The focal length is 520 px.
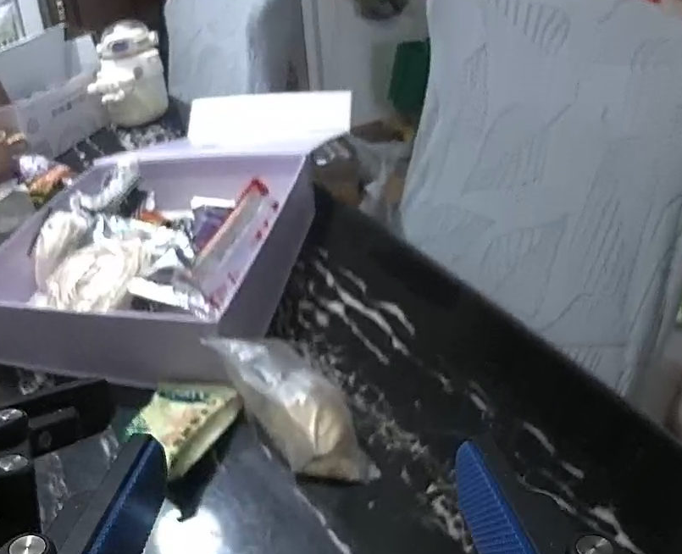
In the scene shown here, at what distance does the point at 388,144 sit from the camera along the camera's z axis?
2105 mm

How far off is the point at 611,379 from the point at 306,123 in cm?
46.5

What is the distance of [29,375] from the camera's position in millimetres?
312

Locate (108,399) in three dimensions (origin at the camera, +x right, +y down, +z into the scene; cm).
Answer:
(-7.4, 3.9, 15.2)

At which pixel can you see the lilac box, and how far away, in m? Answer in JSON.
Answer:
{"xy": [119, 329], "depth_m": 0.276}

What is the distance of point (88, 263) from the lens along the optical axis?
35.0cm

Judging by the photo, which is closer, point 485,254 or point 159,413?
point 159,413

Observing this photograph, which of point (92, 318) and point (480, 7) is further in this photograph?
point (480, 7)

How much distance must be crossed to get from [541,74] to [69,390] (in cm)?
57.5

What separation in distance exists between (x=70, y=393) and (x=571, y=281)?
0.504 meters

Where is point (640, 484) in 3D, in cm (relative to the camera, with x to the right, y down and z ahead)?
(15.8, 10.5, 22.4)

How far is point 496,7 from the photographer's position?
57.0cm

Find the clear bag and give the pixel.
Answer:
[304,414]

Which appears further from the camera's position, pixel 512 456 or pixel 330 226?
pixel 330 226

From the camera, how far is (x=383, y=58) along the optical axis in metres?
2.186

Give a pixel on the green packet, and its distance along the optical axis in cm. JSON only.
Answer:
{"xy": [185, 414], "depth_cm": 26.3}

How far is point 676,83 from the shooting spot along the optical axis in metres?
0.415

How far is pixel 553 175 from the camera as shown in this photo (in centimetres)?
53.5

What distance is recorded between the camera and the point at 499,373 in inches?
11.70

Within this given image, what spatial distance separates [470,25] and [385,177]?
1223mm
